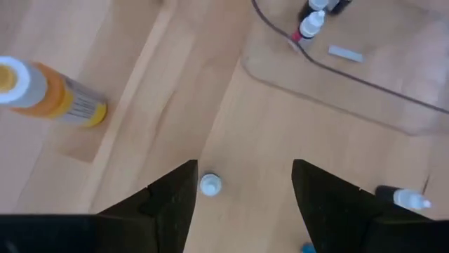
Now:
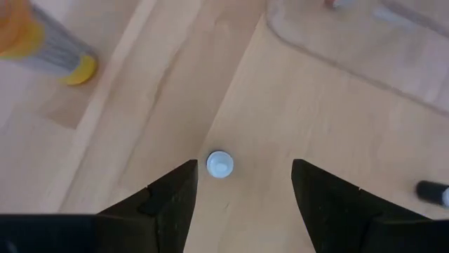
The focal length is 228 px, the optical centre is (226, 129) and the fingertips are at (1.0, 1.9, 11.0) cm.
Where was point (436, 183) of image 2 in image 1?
[391, 186]
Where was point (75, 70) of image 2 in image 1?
[92, 117]
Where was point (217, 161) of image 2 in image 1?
[208, 182]
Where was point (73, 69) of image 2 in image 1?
[90, 117]
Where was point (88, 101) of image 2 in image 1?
[102, 139]
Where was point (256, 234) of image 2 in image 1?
[245, 242]
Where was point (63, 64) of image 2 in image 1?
[84, 115]
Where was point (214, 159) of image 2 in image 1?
[206, 180]
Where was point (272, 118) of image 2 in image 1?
[253, 141]
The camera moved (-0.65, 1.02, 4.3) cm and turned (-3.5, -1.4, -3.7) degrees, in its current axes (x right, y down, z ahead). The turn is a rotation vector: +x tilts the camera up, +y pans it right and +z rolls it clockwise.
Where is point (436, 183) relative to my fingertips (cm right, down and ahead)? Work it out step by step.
Match in image 1: (391, 186)
Lens distortion: small
Without the rotation = (391, 186) rotated by (3.5, 1.4, 3.7) degrees = (393, 183)
Parallax in x = 393 - 436 = -43 px
Pixels from centre = 393 - 226 = 167 px
Depth = (focal length · move right - pixels from centre · move ahead) / parallax = (228 · (-0.65) - 167 · 4.3) / (-43) = (-148.2 - 718.1) / (-43) = -866.3 / (-43) = 20.1 cm
Right of the camera ≈ 18.8 cm
Down from the camera ≈ 4.8 cm
From the fingertips = (right, down, depth) - fingertips = (18.8, 4.8, 20.1) - (1.0, 1.9, 11.0) = (17.8, 2.9, 9.1) cm
Would closing now pinch that exact spot? no
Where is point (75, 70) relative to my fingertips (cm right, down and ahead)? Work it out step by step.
Match in image 1: (92, 117)
Lens distortion: small
Without the rotation = (92, 117) rotated by (3.5, 1.4, 3.7) degrees = (100, 95)
Parallax in x = 100 - 75 = 25 px
Pixels from centre = 100 - 226 = -126 px
Depth = (focal length · move right - pixels from centre · move ahead) / parallax = (228 · (-0.65) - (-126) · 4.3) / 25 = (-148.2 - (-541.8)) / 25 = 393.6 / 25 = 15.7 cm
Right of the camera = (x - centre x) · depth / focal length = (75 - 226) · 15.7 / 228 = -10.4 cm
Down from the camera = (y - centre y) · depth / focal length = (70 - 129) · 15.7 / 228 = -4.1 cm
From the fingertips = (right, down, depth) - fingertips = (-10.4, -4.1, 15.7) - (1.0, 1.9, 11.0) = (-11.4, -6.0, 4.7) cm
Would closing now pinch that exact spot? no
